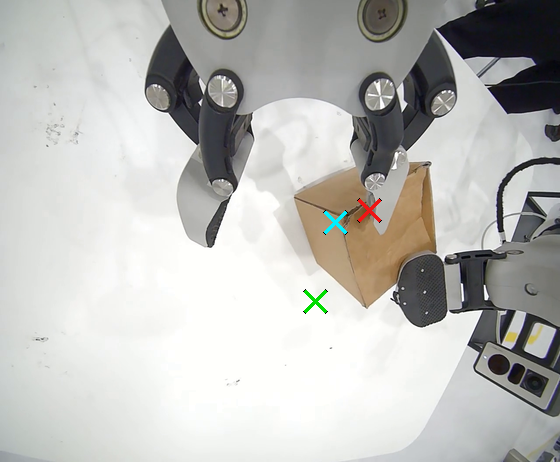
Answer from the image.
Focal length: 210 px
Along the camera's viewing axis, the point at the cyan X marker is 0.138 meters out.
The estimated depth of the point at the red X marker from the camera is 0.135 meters.
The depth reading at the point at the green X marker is 0.231 meters.
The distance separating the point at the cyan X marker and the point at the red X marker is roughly 0.022 meters.
